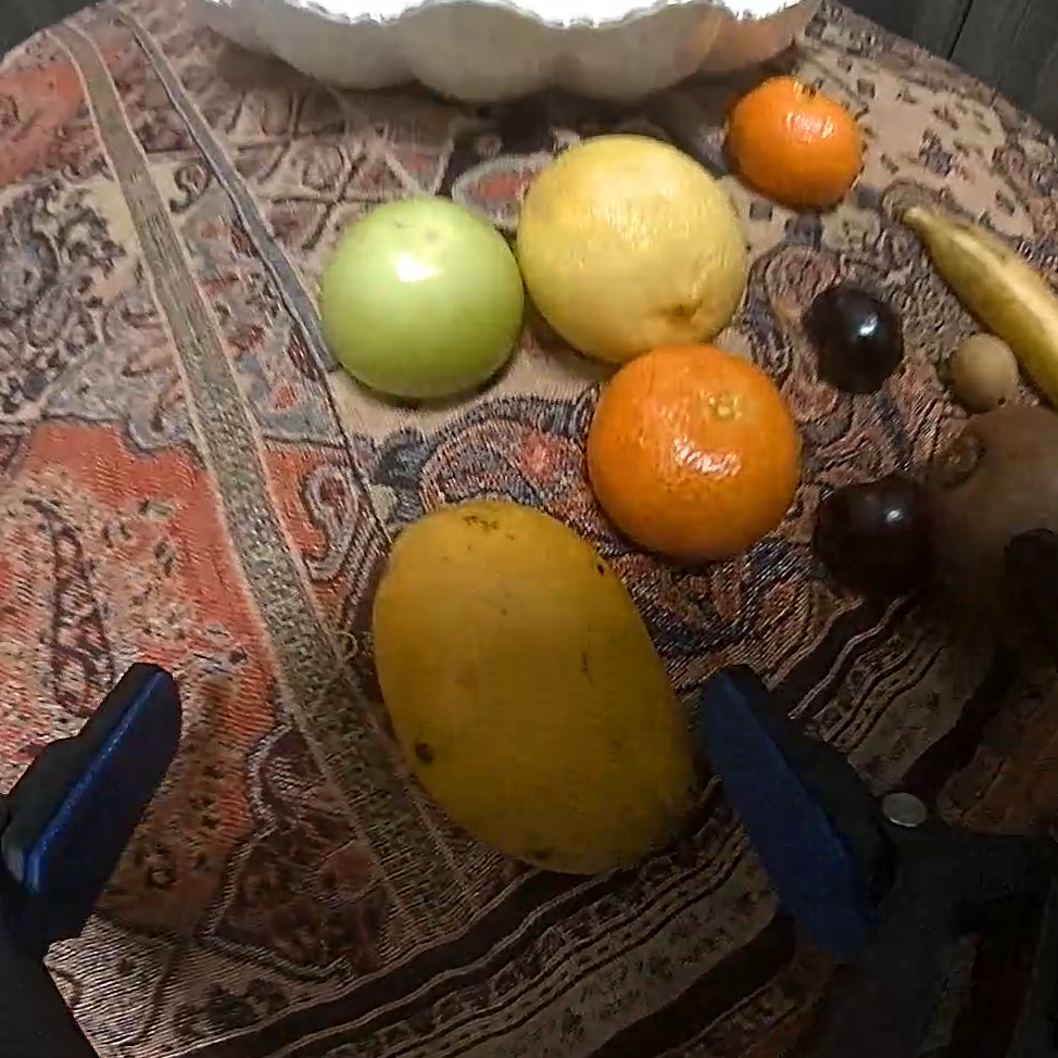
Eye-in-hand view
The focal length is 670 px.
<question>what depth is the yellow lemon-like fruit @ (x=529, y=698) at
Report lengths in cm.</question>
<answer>10.2 cm</answer>
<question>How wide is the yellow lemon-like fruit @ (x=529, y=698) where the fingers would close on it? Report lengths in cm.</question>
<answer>4.7 cm</answer>
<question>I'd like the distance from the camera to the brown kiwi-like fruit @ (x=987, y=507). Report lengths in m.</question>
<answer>0.106 m</answer>
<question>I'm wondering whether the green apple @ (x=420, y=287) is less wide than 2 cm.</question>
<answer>no</answer>
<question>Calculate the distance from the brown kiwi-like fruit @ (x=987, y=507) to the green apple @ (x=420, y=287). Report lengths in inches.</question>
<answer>5.2 in</answer>
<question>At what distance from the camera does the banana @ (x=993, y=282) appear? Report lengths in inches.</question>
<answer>6.1 in</answer>
